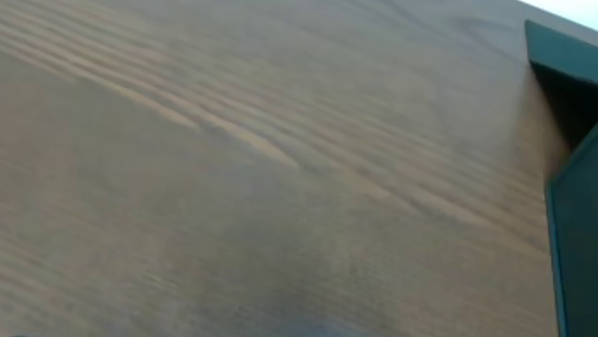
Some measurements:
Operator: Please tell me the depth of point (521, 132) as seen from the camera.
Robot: Approx. 41.2 cm
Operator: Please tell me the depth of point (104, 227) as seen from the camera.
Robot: Approx. 26.4 cm
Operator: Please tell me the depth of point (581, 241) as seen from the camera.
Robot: Approx. 31.3 cm
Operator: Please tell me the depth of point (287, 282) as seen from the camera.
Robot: Approx. 27.0 cm
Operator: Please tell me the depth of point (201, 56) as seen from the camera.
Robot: Approx. 37.1 cm
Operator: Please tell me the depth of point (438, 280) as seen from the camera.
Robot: Approx. 29.5 cm
